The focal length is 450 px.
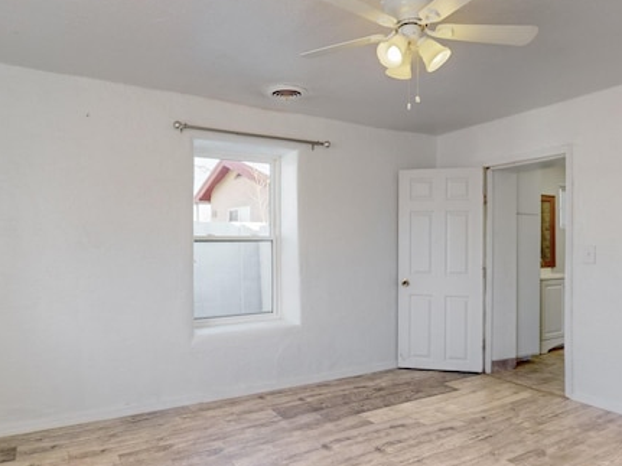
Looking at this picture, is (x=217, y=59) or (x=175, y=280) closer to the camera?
(x=217, y=59)

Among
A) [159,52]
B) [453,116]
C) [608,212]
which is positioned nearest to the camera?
[159,52]

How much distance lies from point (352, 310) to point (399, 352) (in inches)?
27.0

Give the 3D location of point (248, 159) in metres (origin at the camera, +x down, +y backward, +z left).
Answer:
(-0.65, -4.02, 0.55)

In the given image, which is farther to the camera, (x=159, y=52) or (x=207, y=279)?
(x=207, y=279)

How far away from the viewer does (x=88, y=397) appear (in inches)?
121

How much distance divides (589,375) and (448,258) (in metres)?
1.47

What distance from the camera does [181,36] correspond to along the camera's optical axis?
96.9 inches

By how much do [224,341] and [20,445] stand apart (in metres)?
1.45

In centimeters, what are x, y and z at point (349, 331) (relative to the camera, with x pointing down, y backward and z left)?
(92, -421, -36)

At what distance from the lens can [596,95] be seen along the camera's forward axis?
340 centimetres

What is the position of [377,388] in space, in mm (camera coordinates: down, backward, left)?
(1318, -3804, -560)

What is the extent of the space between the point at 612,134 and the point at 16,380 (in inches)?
174

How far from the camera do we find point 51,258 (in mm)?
2972

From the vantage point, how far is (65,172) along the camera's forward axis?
303cm

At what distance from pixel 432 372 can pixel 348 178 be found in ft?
6.58

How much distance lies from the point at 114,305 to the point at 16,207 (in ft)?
2.91

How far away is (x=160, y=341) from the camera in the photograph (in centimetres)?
333

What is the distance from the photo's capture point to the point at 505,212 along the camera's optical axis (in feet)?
14.7

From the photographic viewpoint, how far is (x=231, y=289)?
3.94 metres

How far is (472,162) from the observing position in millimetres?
4404

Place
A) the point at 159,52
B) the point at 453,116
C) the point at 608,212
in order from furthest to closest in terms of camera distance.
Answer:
the point at 453,116 → the point at 608,212 → the point at 159,52

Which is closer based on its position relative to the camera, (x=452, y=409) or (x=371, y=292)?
(x=452, y=409)
